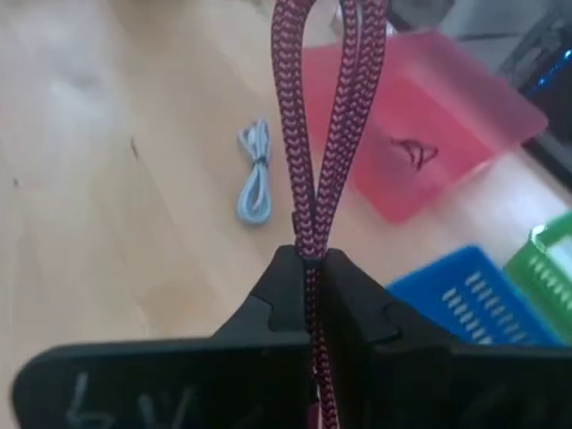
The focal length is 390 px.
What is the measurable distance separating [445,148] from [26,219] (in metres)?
0.43

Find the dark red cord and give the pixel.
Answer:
(346, 112)

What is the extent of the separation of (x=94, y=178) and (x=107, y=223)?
43 mm

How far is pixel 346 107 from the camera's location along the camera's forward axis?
0.310 feet

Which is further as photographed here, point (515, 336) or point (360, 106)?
point (515, 336)

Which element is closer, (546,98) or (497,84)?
(497,84)

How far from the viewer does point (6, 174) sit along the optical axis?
26.9 cm

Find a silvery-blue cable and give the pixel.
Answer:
(252, 178)

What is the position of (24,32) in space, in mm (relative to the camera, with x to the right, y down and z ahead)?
(-249, -173, 359)

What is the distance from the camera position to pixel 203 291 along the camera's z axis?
266 millimetres

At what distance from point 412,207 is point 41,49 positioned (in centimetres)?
37.0

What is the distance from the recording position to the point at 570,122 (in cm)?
269.4

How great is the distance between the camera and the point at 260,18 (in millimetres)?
513

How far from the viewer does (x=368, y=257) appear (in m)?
0.33

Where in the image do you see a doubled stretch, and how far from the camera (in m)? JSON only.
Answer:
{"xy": [311, 244], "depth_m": 0.097}

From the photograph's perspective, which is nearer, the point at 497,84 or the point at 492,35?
the point at 497,84

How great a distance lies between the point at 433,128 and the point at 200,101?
28.7cm

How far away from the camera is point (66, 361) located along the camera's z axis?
3.3 centimetres

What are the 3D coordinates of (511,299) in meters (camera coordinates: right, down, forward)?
(0.162, 0.061, 0.280)

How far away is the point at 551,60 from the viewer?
2772 mm
